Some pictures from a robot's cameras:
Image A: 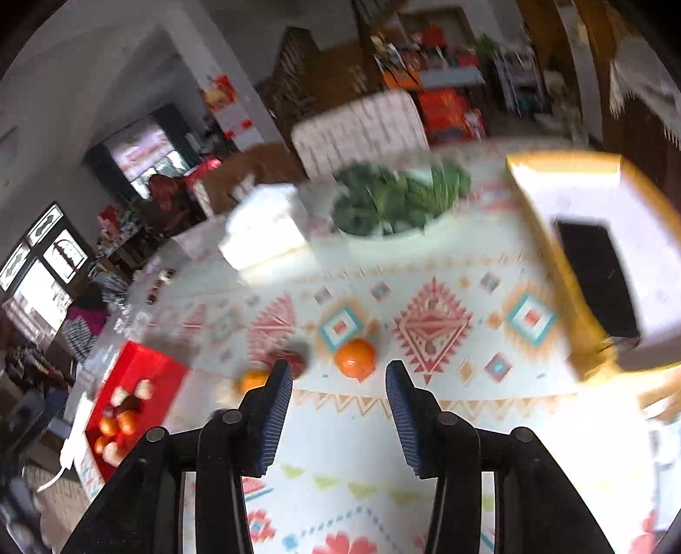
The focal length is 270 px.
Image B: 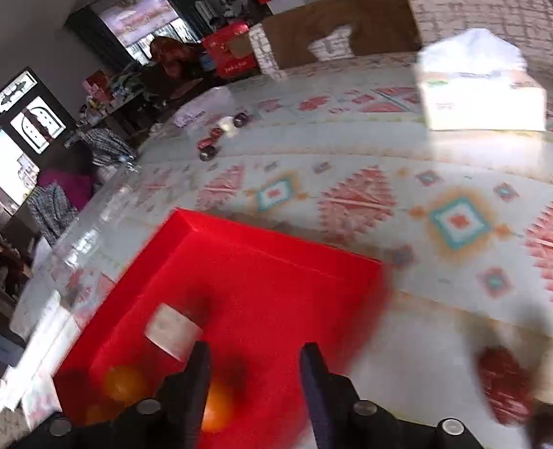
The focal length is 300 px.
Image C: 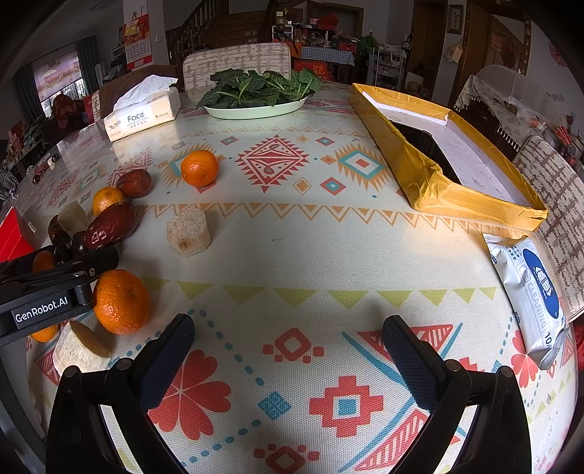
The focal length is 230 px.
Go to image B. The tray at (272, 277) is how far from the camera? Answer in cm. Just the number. 23.1
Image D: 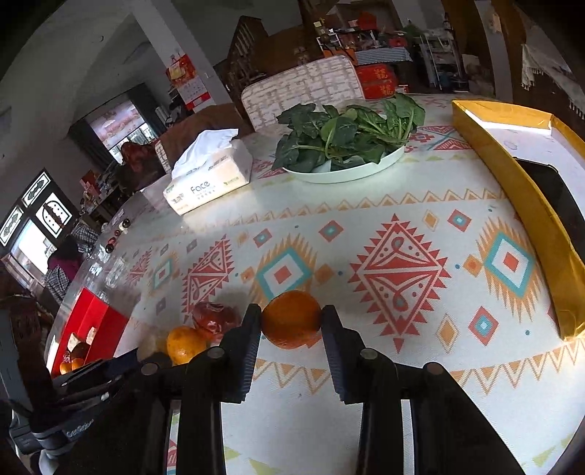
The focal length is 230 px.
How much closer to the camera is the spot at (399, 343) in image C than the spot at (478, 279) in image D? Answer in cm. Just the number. 2.2
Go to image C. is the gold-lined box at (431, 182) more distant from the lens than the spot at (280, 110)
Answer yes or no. no
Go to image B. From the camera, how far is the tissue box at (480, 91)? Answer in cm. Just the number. 22.0
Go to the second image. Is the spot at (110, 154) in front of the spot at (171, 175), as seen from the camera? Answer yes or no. no
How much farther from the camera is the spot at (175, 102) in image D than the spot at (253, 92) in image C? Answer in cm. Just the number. 185.8
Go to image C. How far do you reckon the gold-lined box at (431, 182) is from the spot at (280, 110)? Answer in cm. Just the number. 23.6
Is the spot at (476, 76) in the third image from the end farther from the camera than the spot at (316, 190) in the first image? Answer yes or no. no
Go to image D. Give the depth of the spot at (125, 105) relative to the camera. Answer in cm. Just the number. 385.7
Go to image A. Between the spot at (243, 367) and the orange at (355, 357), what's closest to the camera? orange at (355, 357)
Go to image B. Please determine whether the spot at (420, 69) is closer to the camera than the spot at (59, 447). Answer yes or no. no
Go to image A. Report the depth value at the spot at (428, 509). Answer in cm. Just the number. 11.8
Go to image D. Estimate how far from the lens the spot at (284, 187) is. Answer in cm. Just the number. 27.1
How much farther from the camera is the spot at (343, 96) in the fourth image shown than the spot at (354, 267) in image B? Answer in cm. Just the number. 41.2
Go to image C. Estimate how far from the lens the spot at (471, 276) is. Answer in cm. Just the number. 12.9
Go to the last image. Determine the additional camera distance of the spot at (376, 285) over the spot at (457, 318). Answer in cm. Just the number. 4.0
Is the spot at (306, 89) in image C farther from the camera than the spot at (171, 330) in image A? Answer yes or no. no
